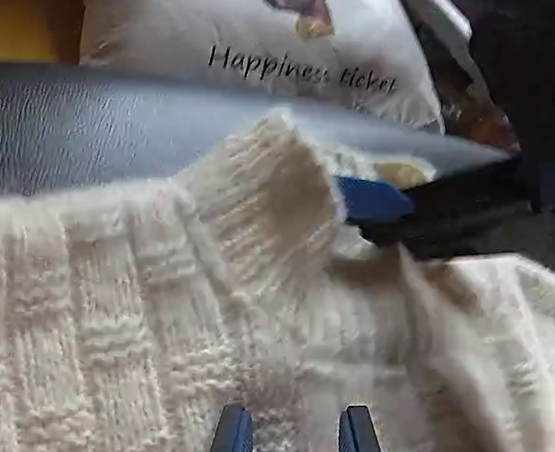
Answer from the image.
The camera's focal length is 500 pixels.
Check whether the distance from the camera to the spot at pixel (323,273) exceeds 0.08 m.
Yep
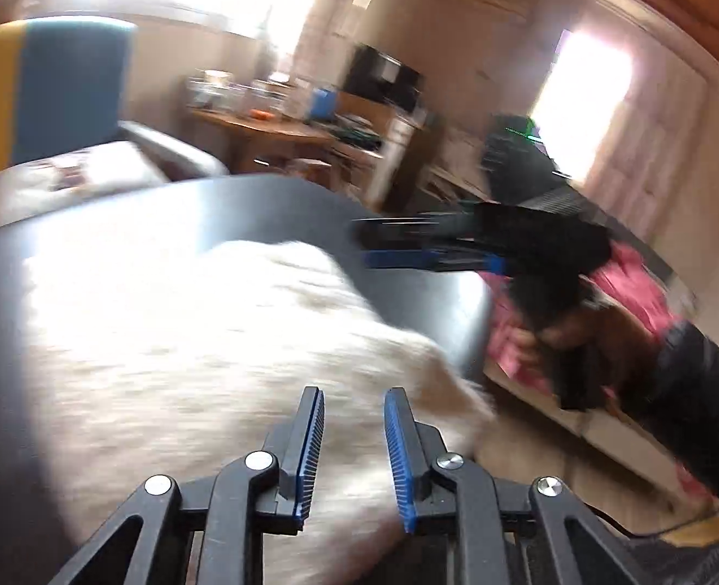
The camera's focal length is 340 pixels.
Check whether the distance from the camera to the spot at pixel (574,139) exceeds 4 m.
Nope
